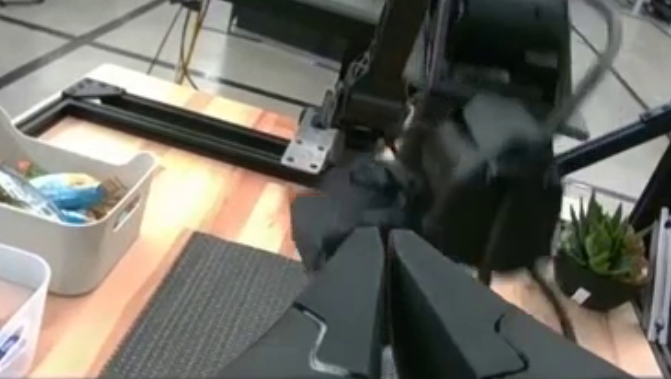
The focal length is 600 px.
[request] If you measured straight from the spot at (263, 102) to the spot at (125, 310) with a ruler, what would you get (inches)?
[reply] 96.6 inches
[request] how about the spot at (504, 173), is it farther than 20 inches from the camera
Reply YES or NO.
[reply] NO
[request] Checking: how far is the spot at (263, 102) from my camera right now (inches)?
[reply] 113.9 inches
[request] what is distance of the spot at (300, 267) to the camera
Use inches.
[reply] 23.9 inches
